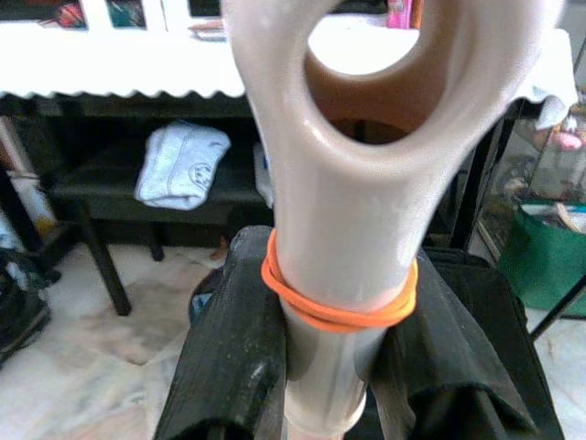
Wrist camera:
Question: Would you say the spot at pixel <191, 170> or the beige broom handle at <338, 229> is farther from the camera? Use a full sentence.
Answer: Of the spot at pixel <191, 170> and the beige broom handle at <338, 229>, the one with the larger depth is the spot at pixel <191, 170>.

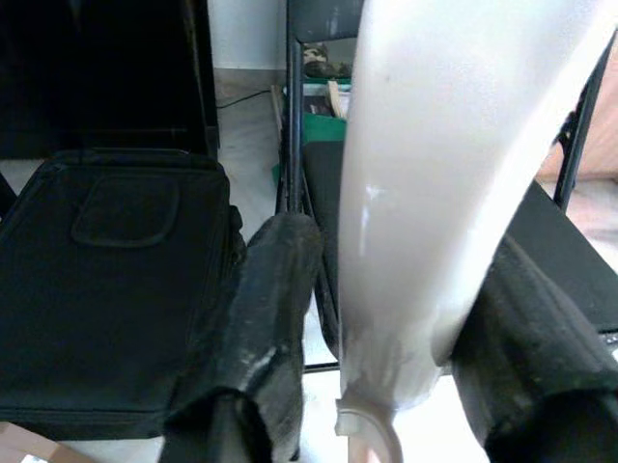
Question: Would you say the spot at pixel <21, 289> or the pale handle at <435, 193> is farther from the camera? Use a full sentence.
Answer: Of the spot at pixel <21, 289> and the pale handle at <435, 193>, the one with the larger depth is the spot at pixel <21, 289>.

